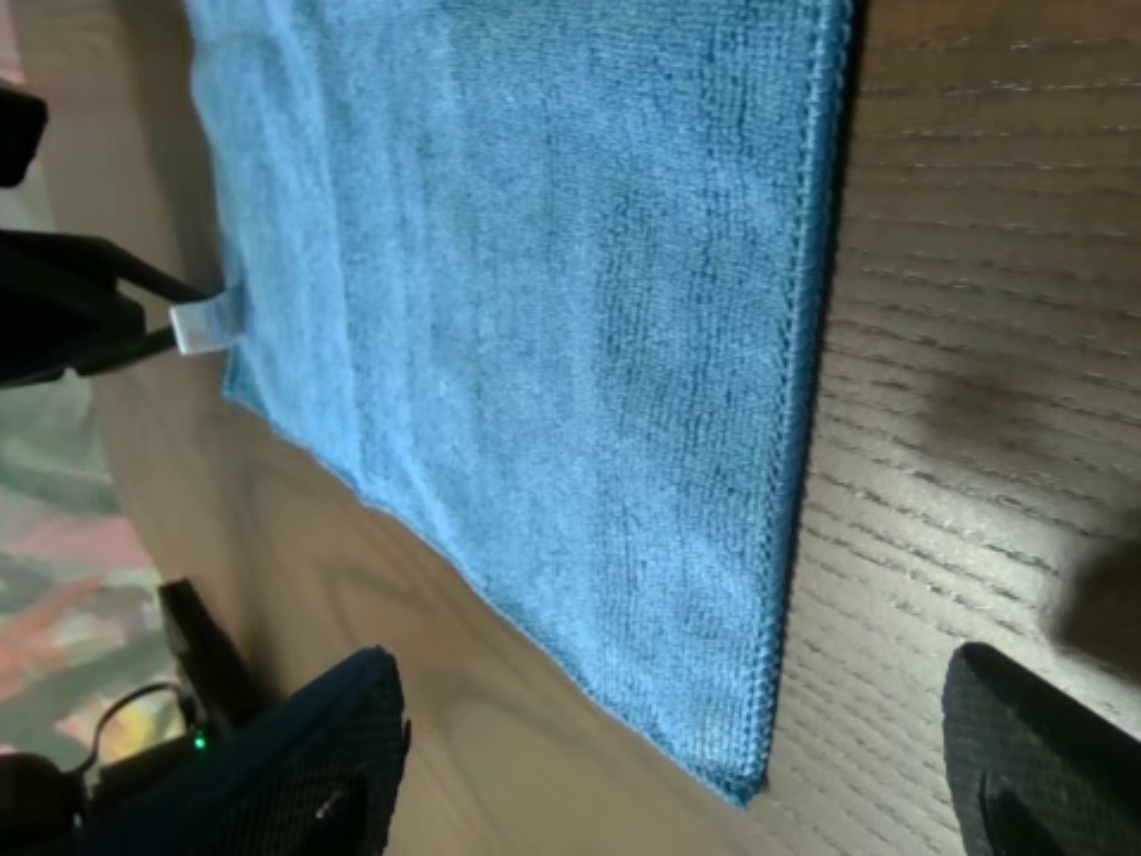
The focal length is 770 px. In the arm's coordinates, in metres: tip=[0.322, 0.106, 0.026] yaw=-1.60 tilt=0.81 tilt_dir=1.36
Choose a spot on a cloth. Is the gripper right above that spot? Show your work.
Cloth: at (524, 174)
Spot straight below the gripper: (845, 594)
Offset right in the picture ≈ -0.083 m
Offset up in the picture ≈ 0.064 m
Picture right, in the arm's axes = (cos(yaw), sin(yaw)) = (cos(-1.60), sin(-1.60)) = (-0.029, -1.000)
Picture up, in the arm's axes = (-sin(yaw), cos(yaw)) = (1.000, -0.029)
Move = offset right × picture right + offset up × picture up = -0.083 × (-0.029, -1.000) + 0.064 × (1.000, -0.029) = (0.066, 0.081) m
New position = tip + move = (0.322, 0.106) + (0.066, 0.081) = (0.388, 0.187) m
Length of the move = √(0.066² + 0.081²) = 0.104 m
Lined up (within 0.02 m)? 0.104 ≥ 0.02, so no
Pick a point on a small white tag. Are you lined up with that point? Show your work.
Small white tag: at (207, 322)
Spot straight below the gripper: (845, 594)
Offset right in the picture ≈ -0.298 m
Offset up in the picture ≈ 0.008 m
Picture right, in the arm's axes = (cos(yaw), sin(yaw)) = (cos(-1.60), sin(-1.60)) = (-0.029, -1.000)
Picture up, in the arm's axes = (-sin(yaw), cos(yaw)) = (1.000, -0.029)
Move = offset right × picture right + offset up × picture up = -0.298 × (-0.029, -1.000) + 0.008 × (1.000, -0.029) = (0.017, 0.298) m
New position = tip + move = (0.322, 0.106) + (0.017, 0.298) = (0.339, 0.404) m
Length of the move = √(0.017² + 0.298²) = 0.298 m
Lined up (within 0.02 m)? 0.298 ≥ 0.02, so no
